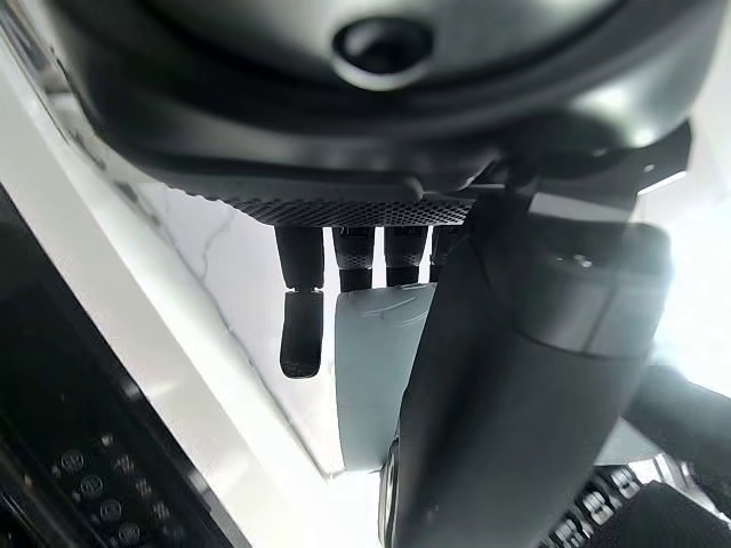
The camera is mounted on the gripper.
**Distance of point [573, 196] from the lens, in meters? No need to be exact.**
It's 0.05 m away.

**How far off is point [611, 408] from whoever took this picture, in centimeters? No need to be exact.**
About 6 cm from the camera.

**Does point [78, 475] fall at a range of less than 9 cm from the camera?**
No.

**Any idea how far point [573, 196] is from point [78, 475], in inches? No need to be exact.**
Best guess: 13 in.

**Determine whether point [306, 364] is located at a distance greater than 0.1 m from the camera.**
Yes.

